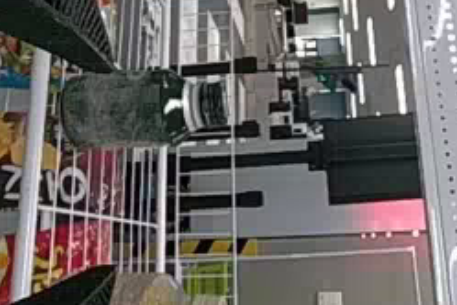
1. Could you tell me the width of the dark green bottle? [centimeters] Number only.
5.7
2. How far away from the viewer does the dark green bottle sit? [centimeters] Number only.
31.3
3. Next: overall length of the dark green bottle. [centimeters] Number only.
13.3
